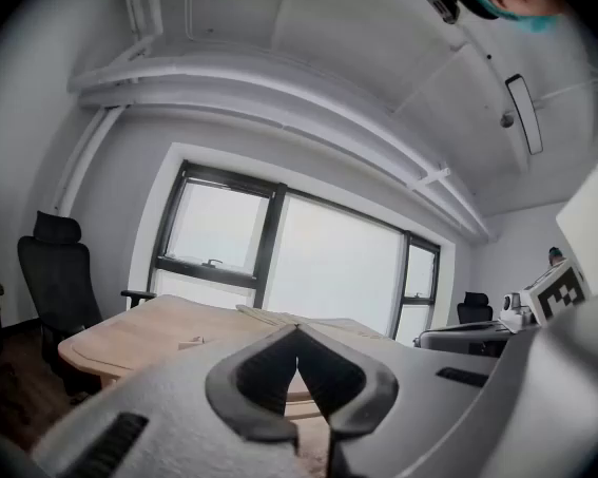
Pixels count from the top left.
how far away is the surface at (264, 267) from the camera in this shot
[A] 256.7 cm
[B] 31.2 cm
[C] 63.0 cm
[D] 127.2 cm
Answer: D
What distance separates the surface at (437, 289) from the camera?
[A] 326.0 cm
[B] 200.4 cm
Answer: B
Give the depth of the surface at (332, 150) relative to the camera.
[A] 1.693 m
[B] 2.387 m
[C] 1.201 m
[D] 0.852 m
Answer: C
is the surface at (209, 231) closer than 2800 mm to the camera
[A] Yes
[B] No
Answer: A
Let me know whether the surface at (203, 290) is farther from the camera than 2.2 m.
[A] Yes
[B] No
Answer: B
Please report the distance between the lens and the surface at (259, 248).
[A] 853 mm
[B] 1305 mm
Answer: B
